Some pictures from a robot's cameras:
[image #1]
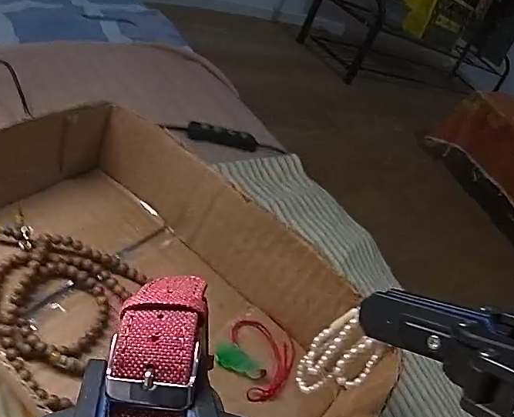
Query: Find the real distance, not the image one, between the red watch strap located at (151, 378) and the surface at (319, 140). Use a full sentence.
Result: A straight line from the red watch strap located at (151, 378) to the surface at (319, 140) would be 4.3 ft long.
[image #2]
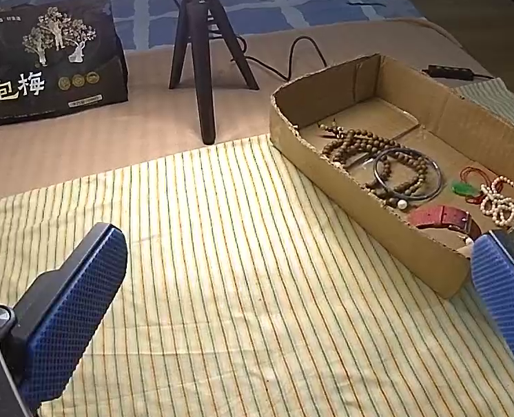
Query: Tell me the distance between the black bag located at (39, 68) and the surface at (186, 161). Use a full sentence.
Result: The segment joining the black bag located at (39, 68) and the surface at (186, 161) has a length of 0.8 ft.
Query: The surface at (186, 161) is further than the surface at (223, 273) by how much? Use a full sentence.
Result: The depth offset of the surface at (186, 161) relative to the surface at (223, 273) is 0.3 ft.
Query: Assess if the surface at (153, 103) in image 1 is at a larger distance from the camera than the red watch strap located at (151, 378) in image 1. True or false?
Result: true
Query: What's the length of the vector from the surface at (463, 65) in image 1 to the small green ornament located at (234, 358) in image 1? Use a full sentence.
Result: Going straight from the surface at (463, 65) in image 1 to the small green ornament located at (234, 358) in image 1 covers 10.8 ft.
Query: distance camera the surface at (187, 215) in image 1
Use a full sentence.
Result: The photo places the surface at (187, 215) in image 1 at a depth of 1.1 ft.
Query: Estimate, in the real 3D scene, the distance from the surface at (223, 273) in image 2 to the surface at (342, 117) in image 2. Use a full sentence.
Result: The surface at (223, 273) in image 2 and the surface at (342, 117) in image 2 sit about 0.8 ft from each other.
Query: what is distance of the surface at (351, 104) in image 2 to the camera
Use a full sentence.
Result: The depth of the surface at (351, 104) in image 2 is 1.6 ft.
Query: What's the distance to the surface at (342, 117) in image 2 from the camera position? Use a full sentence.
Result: The surface at (342, 117) in image 2 appears at a camera distance of 1.6 ft.
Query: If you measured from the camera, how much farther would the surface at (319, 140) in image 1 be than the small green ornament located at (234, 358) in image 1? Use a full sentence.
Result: From the viewpoint, the surface at (319, 140) in image 1 is farther than the small green ornament located at (234, 358) in image 1 by approximately 3.6 ft.
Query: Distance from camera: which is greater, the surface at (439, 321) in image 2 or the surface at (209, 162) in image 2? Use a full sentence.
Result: In terms of distance to the camera, between the surface at (439, 321) in image 2 and the surface at (209, 162) in image 2 the larger belongs to the surface at (209, 162) in image 2.
